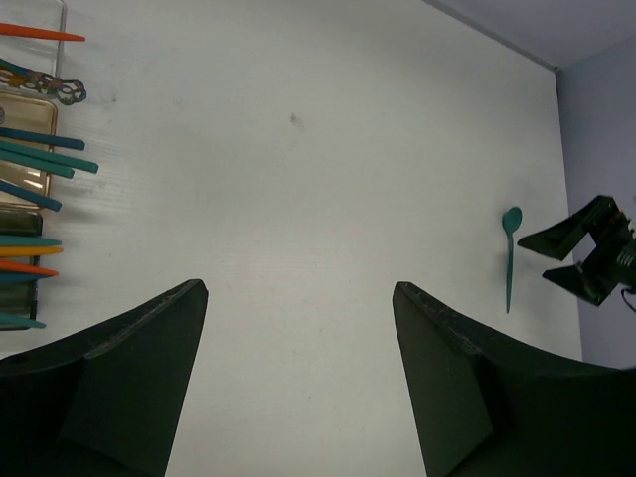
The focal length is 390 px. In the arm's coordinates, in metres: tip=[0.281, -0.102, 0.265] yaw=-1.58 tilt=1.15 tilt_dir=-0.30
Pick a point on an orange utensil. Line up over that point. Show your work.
Orange utensil: at (16, 29)
Where the gripper would land: (163, 303)
Error right in the picture ≈ -0.133 m
Error up in the picture ≈ 0.216 m
Picture right, in the arm's axes = (cos(yaw), sin(yaw)) = (cos(-1.58), sin(-1.58)) = (-0.009, -1.000)
Picture up, in the arm's axes = (-sin(yaw), cos(yaw)) = (1.000, -0.009)
Move = error right * picture right + error up * picture up = -0.133 * (-0.009, -1.000) + 0.216 * (1.000, -0.009) = (0.217, 0.131) m
Goal = tip + move = (0.281, -0.102) + (0.217, 0.131) = (0.498, 0.029) m
Distance to move = sqrt(0.217^2 + 0.131^2) = 0.253 m
Lined up before the move (within 0.02 m)? 0.253 >= 0.02, so no
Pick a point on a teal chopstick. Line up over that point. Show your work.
Teal chopstick: at (54, 158)
Where the gripper would land: (163, 303)
Error right in the picture ≈ -0.094 m
Error up in the picture ≈ 0.094 m
Picture right, in the arm's axes = (cos(yaw), sin(yaw)) = (cos(-1.58), sin(-1.58)) = (-0.009, -1.000)
Picture up, in the arm's axes = (-sin(yaw), cos(yaw)) = (1.000, -0.009)
Move = error right * picture right + error up * picture up = -0.094 * (-0.009, -1.000) + 0.094 * (1.000, -0.009) = (0.095, 0.093) m
Goal = tip + move = (0.281, -0.102) + (0.095, 0.093) = (0.376, -0.009) m
Distance to move = sqrt(0.095^2 + 0.093^2) = 0.133 m
Lined up before the move (within 0.02 m)? 0.133 >= 0.02, so no
